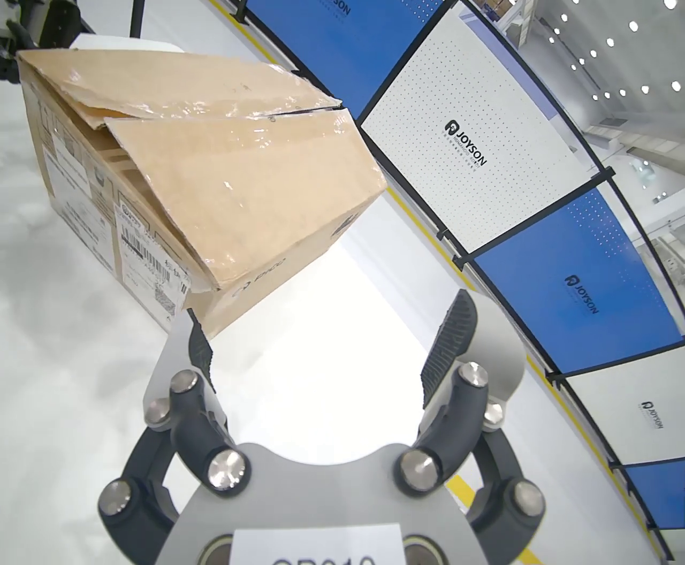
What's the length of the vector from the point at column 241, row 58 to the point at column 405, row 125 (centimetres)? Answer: 131 centimetres
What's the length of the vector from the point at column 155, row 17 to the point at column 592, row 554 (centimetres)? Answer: 456 centimetres
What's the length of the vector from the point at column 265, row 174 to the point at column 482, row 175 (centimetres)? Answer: 219 centimetres
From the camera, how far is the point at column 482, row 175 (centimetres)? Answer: 193 centimetres
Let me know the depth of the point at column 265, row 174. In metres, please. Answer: 0.24 metres
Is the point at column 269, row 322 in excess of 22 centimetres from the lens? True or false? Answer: True
